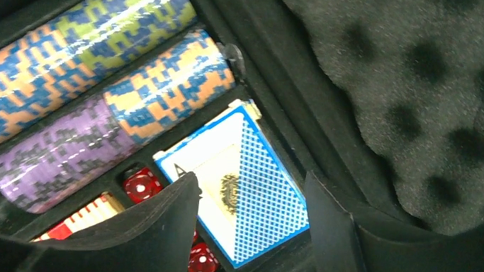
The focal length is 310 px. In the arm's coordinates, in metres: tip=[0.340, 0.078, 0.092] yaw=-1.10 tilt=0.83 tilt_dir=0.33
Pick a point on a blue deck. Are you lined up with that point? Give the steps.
Blue deck: at (253, 157)
Going straight down, the gripper lands at: (232, 164)
Offset right in the image: about 0.012 m
Offset up in the image: about 0.004 m
Image right, in the arm's axes = (cos(yaw), sin(yaw)) = (cos(-1.10), sin(-1.10)) = (0.454, -0.891)
Image up, in the arm's axes = (-sin(yaw), cos(yaw)) = (0.891, 0.454)
Move = offset right * image right + offset up * image up = 0.012 * (0.454, -0.891) + 0.004 * (0.891, 0.454) = (0.009, -0.009) m
Goal = tip + move = (0.340, 0.078) + (0.009, -0.009) = (0.349, 0.069) m
Distance to move = sqrt(0.009^2 + (-0.009)^2) = 0.013 m
Lined up (within 0.02 m)? 0.013 < 0.02, so yes
